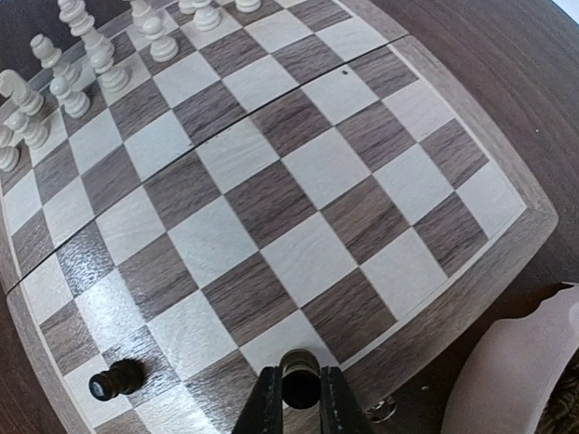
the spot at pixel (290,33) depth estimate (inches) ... 6.4
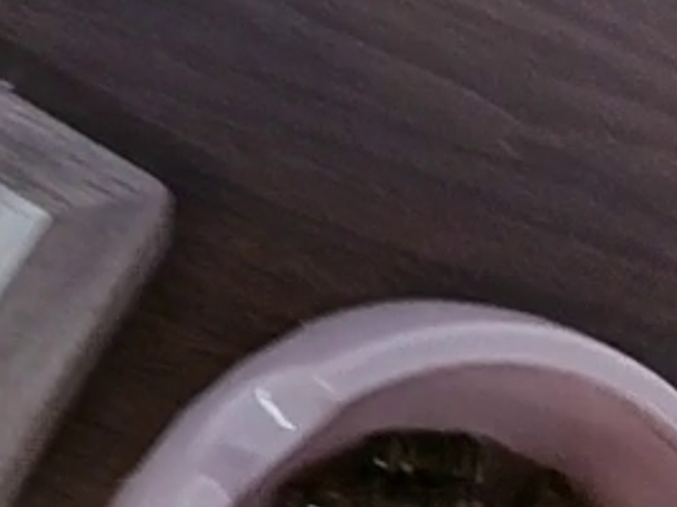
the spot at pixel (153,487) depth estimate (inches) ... 6.3
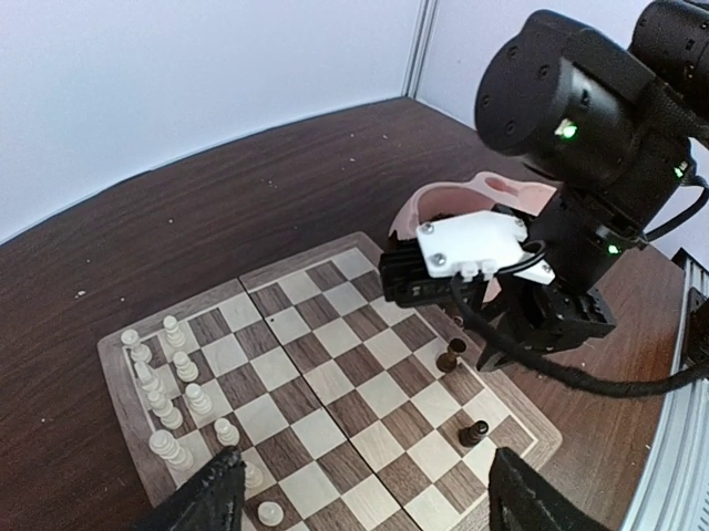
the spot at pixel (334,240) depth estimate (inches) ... 15.0
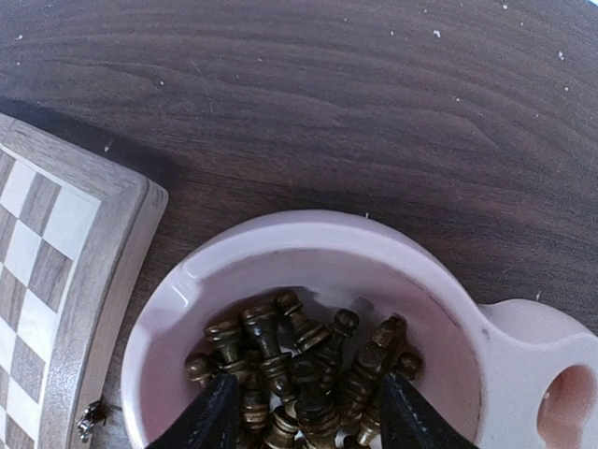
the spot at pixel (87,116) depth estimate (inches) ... 6.9
